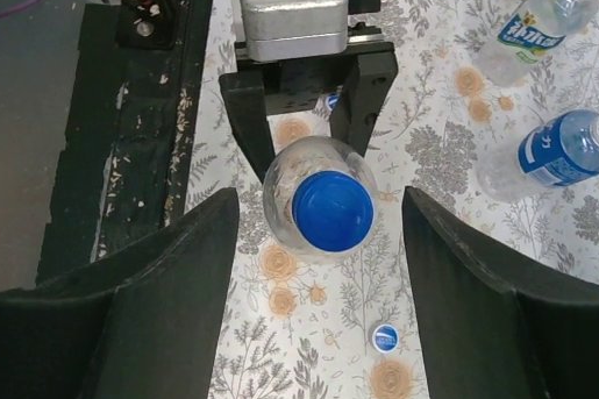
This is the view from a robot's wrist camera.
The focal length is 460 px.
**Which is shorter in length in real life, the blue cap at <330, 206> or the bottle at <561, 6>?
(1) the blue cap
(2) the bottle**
(1)

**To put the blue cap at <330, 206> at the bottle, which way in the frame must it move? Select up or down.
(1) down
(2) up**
(2)

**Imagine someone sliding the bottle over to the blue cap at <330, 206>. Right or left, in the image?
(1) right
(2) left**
(2)

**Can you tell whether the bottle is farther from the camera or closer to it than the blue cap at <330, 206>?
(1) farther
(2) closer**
(1)

